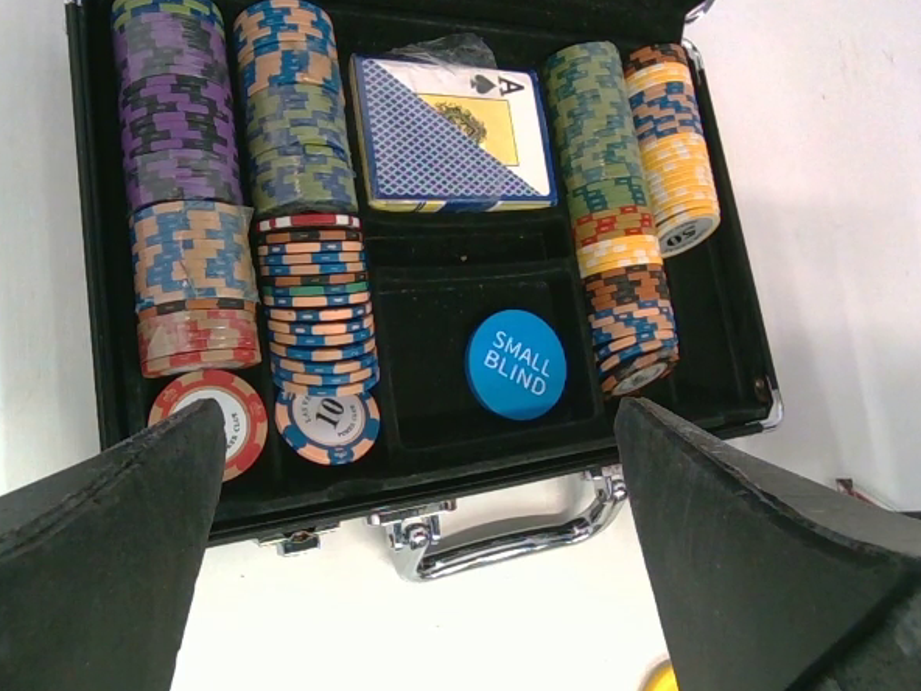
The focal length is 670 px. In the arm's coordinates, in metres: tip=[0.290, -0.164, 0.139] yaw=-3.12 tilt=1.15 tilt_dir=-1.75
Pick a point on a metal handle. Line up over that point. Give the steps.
Metal handle: pixel (413, 529)
Where the gripper would land: (311, 441)
Error right in the picture ≈ 0.039 m
Error up in the picture ≈ -0.031 m
Picture right, in the arm's axes = (cos(yaw), sin(yaw)) = (cos(-3.12), sin(-3.12)) = (-1.000, -0.022)
Picture up, in the arm's axes = (-sin(yaw), cos(yaw)) = (0.022, -1.000)
Move = error right × picture right + error up × picture up = 0.039 × (-1.000, -0.022) + (-0.031) × (0.022, -1.000) = (-0.040, 0.030) m
New position = tip + move = (0.290, -0.164) + (-0.040, 0.030) = (0.250, -0.134) m
Distance to move = √((-0.040)² + 0.030²) = 0.050 m
Lined up before moving (within 0.02 m)? 0.050 ≥ 0.02, so no
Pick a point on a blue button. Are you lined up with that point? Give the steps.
Blue button: pixel (514, 354)
Where the gripper would land: (311, 441)
Error right in the picture ≈ 0.094 m
Error up in the picture ≈ 0.042 m
Picture right, in the arm's axes = (cos(yaw), sin(yaw)) = (cos(-3.12), sin(-3.12)) = (-1.000, -0.022)
Picture up, in the arm's axes = (-sin(yaw), cos(yaw)) = (0.022, -1.000)
Move = error right × picture right + error up × picture up = 0.094 × (-1.000, -0.022) + 0.042 × (0.022, -1.000) = (-0.093, -0.044) m
New position = tip + move = (0.290, -0.164) + (-0.093, -0.044) = (0.197, -0.208) m
Distance to move = √((-0.093)² + (-0.044)²) = 0.103 m
Lined up (within 0.02 m)? 0.103 ≥ 0.02, so no
